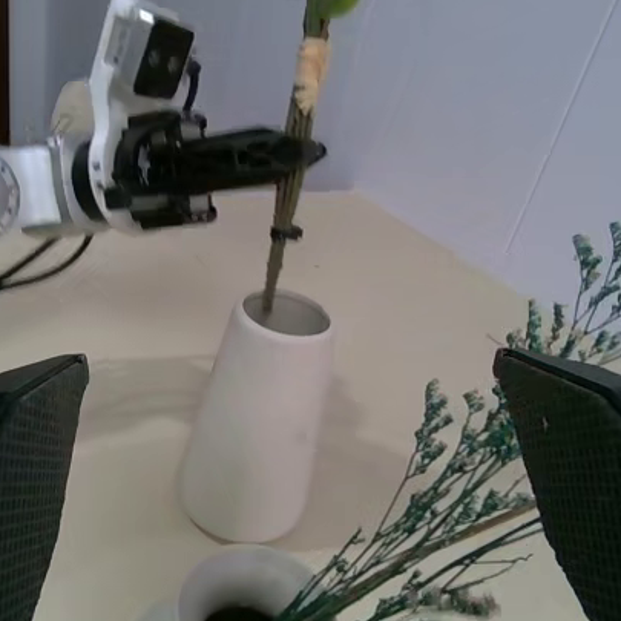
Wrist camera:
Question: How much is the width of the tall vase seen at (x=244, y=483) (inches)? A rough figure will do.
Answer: 3

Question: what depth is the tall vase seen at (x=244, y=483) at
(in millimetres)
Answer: 334

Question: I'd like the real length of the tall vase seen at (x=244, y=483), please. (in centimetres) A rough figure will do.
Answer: 15

